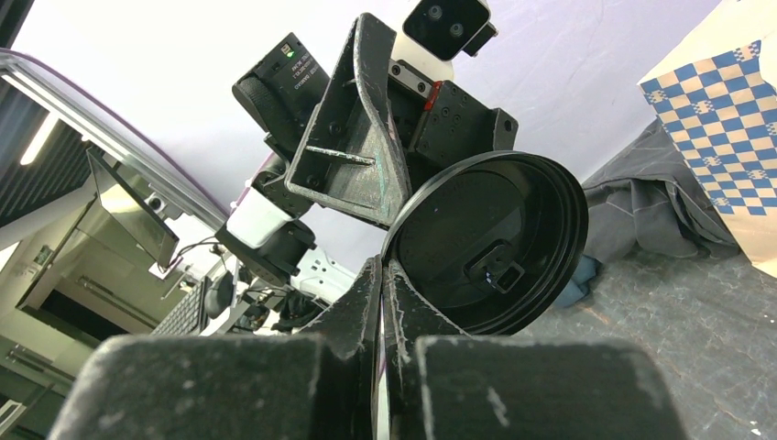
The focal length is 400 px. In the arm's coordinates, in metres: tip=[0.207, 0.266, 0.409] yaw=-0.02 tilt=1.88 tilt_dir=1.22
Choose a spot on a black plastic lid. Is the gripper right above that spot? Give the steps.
Black plastic lid: at (495, 238)
Going straight down, the gripper lands: below the image
Gap right in the image ≈ 0.032 m
Gap up in the image ≈ 0.031 m
Image right, in the arm's axes = (cos(yaw), sin(yaw)) = (cos(-0.02), sin(-0.02)) = (1.000, -0.020)
Image up, in the arm's axes = (-sin(yaw), cos(yaw)) = (0.020, 1.000)
Move = gap right * image right + gap up * image up = 0.032 * (1.000, -0.020) + 0.031 * (0.020, 1.000) = (0.033, 0.030) m
Goal = tip + move = (0.207, 0.266) + (0.033, 0.030) = (0.240, 0.296) m
Distance to move = sqrt(0.033^2 + 0.030^2) = 0.045 m
Lined up (within 0.02 m)? 0.045 >= 0.02, so no
